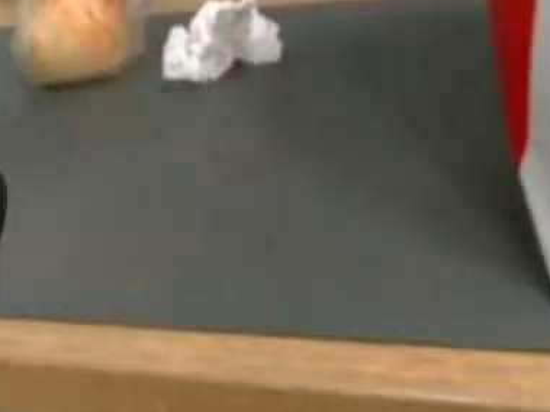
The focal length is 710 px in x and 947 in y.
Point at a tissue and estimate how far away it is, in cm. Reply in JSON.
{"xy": [230, 32], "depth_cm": 48.9}
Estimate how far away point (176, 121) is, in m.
0.433
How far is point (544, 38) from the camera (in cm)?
23.8
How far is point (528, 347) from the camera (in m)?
0.231
